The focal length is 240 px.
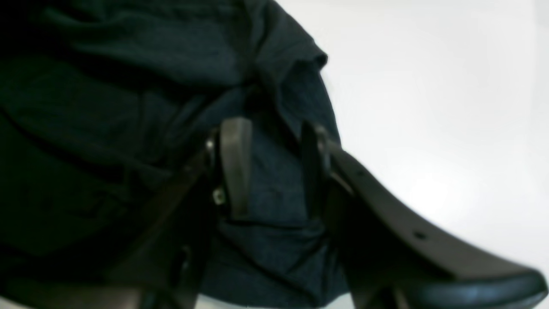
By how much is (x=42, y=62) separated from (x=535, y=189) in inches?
14.78

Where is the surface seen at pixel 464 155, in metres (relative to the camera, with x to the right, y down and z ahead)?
(0.148, 0.001, 0.183)

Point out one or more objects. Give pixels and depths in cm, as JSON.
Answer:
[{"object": "t-shirt", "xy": [129, 65], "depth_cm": 15.2}]

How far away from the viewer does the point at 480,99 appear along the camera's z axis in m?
0.187

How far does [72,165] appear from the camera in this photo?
0.149 metres

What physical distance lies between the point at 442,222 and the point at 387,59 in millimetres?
132

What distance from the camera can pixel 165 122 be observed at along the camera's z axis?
15.5 cm

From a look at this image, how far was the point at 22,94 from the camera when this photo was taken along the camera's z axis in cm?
15.0

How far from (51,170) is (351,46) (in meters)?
0.227

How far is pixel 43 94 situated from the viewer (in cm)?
15.2

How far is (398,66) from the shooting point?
0.613ft

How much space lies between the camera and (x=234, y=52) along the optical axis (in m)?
0.162

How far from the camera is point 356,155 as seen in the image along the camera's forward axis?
0.585 ft

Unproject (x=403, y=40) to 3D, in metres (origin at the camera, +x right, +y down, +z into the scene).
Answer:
(0.104, -0.092, 0.189)

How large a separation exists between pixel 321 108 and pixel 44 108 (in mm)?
180
